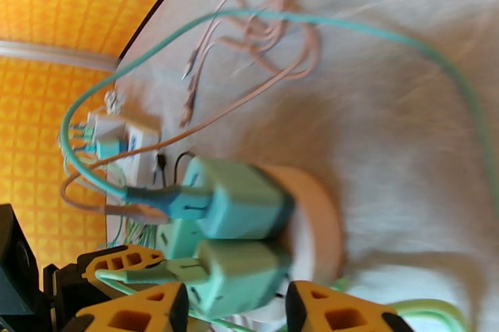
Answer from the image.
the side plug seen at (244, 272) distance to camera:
4.7in.
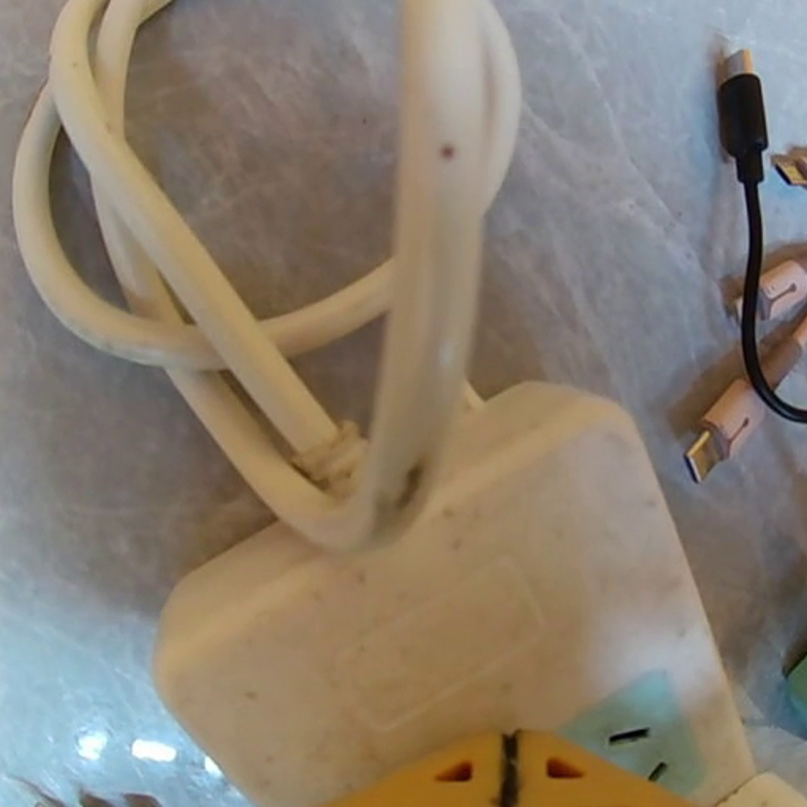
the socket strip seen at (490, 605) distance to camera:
3.4in.
